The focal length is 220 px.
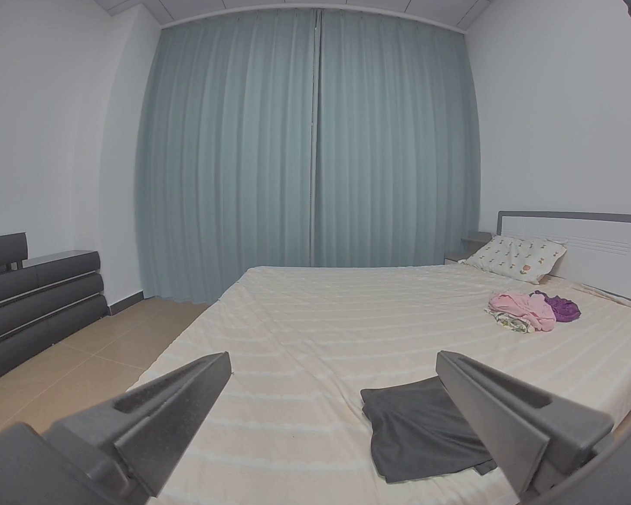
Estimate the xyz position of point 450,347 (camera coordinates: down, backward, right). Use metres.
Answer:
(0.275, -0.550, 0.382)

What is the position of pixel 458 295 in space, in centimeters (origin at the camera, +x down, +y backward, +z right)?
(21.3, -95.5, 68.5)

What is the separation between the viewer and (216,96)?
168.4cm

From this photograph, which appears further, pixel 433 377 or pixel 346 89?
pixel 346 89

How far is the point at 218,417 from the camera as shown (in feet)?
1.129

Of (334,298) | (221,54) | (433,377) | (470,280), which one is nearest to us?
(433,377)

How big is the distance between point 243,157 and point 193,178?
48.8 centimetres

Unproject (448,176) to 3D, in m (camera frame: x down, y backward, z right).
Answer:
(-0.709, -1.821, 1.233)

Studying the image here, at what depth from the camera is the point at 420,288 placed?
1094 millimetres

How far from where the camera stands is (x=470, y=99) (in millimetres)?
1674

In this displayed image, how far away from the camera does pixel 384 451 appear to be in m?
0.262

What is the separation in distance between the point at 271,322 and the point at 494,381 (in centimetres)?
74.9

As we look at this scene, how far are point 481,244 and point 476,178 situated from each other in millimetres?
670

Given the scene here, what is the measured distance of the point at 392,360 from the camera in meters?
0.526

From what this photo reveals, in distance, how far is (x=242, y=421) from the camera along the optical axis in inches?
13.50

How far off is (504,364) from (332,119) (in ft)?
6.447

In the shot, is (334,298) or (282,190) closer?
(334,298)

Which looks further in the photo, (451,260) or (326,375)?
(451,260)

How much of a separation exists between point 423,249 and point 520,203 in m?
0.932

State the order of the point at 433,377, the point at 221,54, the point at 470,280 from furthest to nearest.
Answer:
the point at 221,54
the point at 470,280
the point at 433,377

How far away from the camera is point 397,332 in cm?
66.9

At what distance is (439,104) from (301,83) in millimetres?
1312

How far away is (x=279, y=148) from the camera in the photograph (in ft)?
5.818
